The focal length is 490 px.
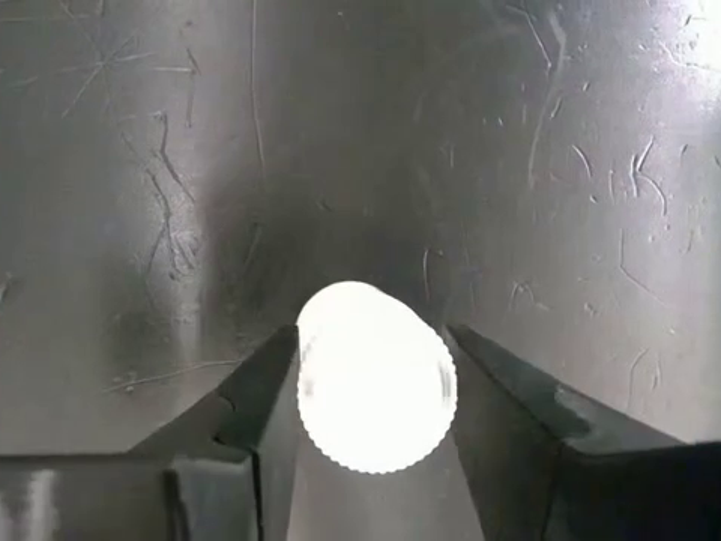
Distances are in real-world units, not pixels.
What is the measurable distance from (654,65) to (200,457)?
0.620ft

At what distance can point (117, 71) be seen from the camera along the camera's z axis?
0.137m

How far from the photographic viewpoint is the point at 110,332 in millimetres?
141

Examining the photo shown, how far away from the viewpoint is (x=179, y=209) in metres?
0.143

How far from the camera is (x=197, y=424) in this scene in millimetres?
63

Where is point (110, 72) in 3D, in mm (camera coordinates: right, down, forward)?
(-73, -57, 137)

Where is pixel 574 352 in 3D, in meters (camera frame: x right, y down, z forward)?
(0.073, 0.028, 0.171)

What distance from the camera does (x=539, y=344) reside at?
0.168 meters

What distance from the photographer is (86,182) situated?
13.7 cm

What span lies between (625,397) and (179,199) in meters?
0.164

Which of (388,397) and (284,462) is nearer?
(284,462)

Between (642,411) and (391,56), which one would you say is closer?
(391,56)

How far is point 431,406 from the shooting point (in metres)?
0.099

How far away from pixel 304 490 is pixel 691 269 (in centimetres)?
15.4

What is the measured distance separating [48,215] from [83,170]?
0.054 ft

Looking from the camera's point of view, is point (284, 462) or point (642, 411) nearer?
point (284, 462)

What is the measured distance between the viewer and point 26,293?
0.447ft
